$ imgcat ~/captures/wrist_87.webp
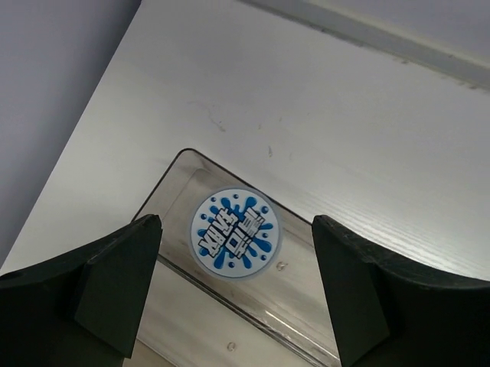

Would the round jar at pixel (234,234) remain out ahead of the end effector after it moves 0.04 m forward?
no

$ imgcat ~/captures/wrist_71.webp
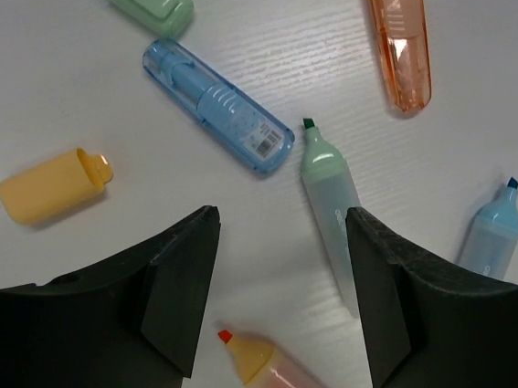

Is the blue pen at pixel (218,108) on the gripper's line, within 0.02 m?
no

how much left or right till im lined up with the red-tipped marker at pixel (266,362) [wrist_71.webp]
Taken left-right from the claw, the red-tipped marker at pixel (266,362) is located 0.008 m left.

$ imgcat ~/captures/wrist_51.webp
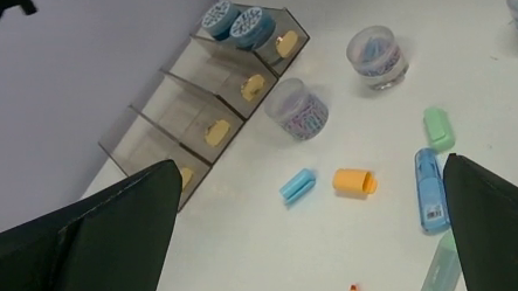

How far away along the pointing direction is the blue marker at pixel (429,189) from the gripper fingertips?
Only counting the approach direction, the blue marker at pixel (429,189) is forward of the fingertip plane by 0.129 m.

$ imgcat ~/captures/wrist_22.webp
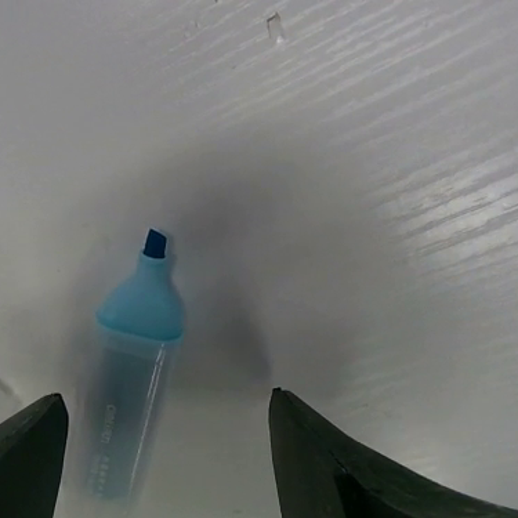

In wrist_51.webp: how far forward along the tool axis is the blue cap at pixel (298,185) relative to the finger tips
The approach depth from the fingertips to the blue cap at pixel (298,185) is about 0.180 m.

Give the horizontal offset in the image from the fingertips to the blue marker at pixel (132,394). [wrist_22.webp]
The left/right gap between the gripper fingers and the blue marker at pixel (132,394) measures 0.010 m left.

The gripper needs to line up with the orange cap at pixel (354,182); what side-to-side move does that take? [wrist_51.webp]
In the left-right direction, the orange cap at pixel (354,182) is displaced from the claw by 0.034 m right.

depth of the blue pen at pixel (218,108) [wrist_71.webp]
Relative to the camera, the blue pen at pixel (218,108) sits at a depth of 0.171 m.

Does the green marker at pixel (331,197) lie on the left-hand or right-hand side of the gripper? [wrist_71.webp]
To center on the green marker at pixel (331,197), the arm must translate right.

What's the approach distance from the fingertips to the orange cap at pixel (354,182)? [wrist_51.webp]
The gripper's remaining advance to be level with the orange cap at pixel (354,182) is 0.158 m.

